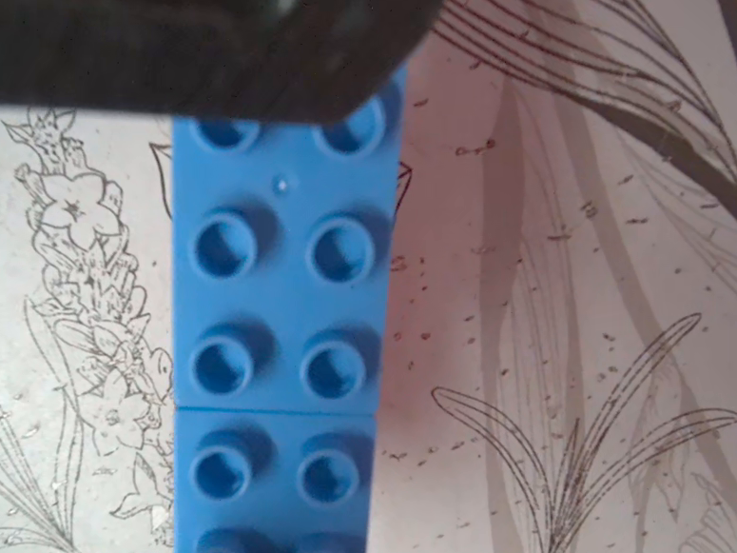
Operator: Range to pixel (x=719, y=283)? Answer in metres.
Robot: around 0.186 m
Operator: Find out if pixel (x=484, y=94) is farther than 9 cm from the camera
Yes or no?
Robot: yes
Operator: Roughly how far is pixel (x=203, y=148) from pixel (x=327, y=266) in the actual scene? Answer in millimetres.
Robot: around 23 mm
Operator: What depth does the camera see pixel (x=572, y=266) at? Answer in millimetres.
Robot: around 180 mm
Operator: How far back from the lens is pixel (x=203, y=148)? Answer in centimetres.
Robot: around 8.3 cm
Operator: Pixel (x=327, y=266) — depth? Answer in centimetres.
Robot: around 9.1 cm
